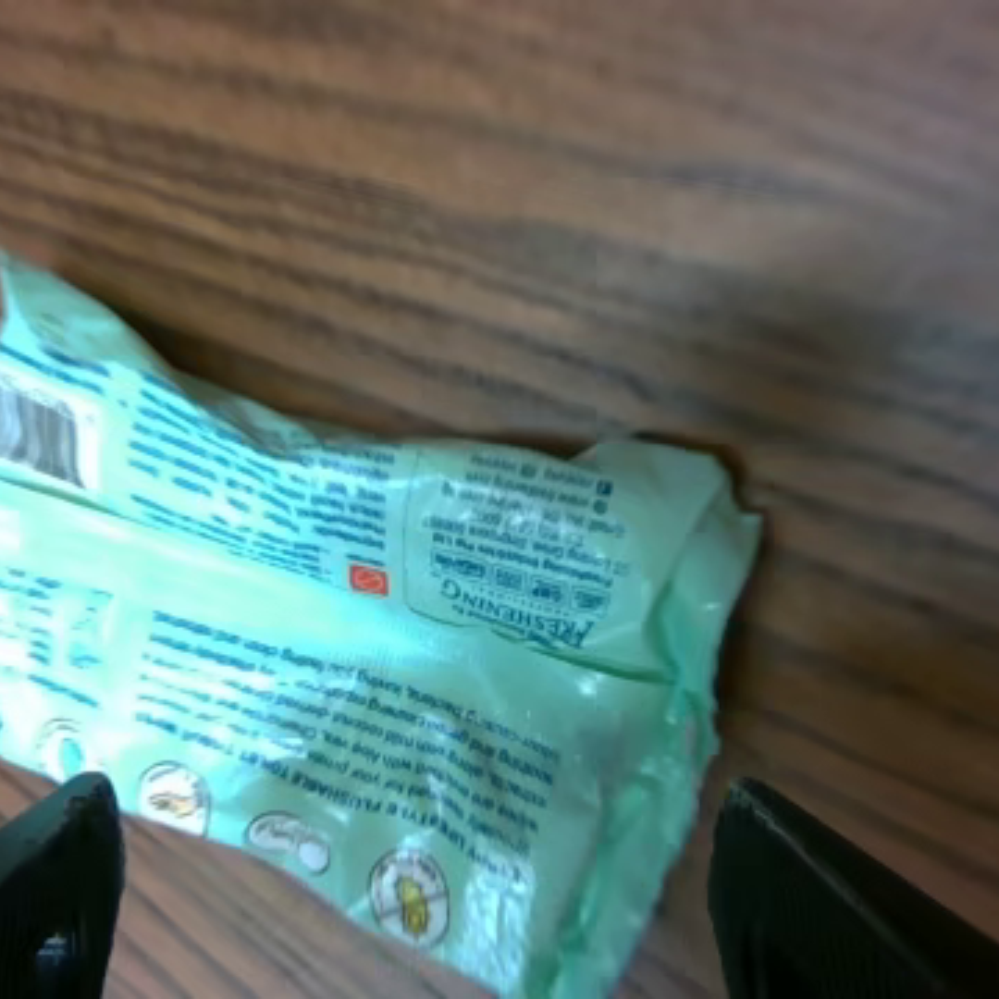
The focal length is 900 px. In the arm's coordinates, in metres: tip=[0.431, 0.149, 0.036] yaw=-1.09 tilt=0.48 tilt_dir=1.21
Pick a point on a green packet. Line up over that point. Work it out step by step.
Green packet: pixel (359, 636)
Where the gripper would land: (470, 752)
Offset right in the picture ≈ -0.015 m
Offset up in the picture ≈ 0.014 m
Picture right, in the arm's axes = (cos(yaw), sin(yaw)) = (cos(-1.09), sin(-1.09)) = (0.462, -0.887)
Picture up, in the arm's axes = (-sin(yaw), cos(yaw)) = (0.887, 0.462)
Move = offset right * picture right + offset up * picture up = -0.015 * (0.462, -0.887) + 0.014 * (0.887, 0.462) = (0.005, 0.020) m
Goal = tip + move = (0.431, 0.149) + (0.005, 0.020) = (0.436, 0.169) m
Length of the move = sqrt(0.005^2 + 0.020^2) = 0.021 m
Lined up to begin with (within 0.02 m)? 0.021 >= 0.02, so no
